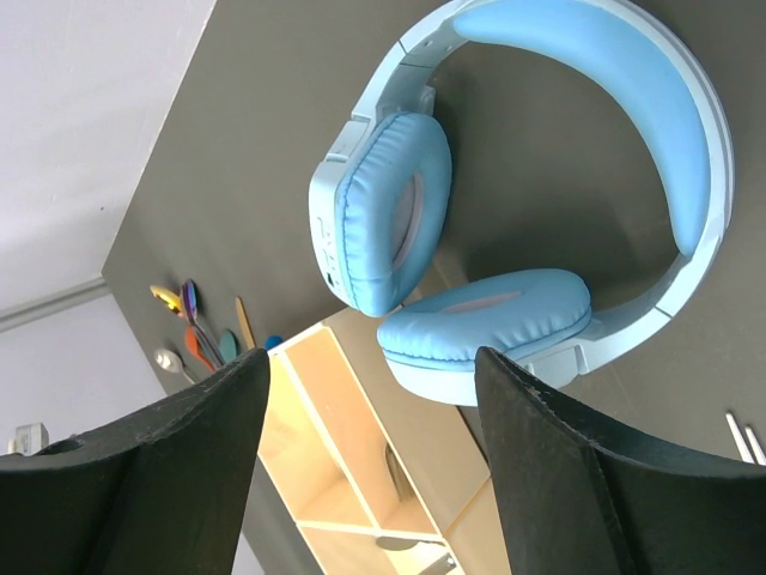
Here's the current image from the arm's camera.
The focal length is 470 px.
1. gap between jaw tips and the light-blue headphones @ <383, 216>? A rough figure will do.
about 10 cm
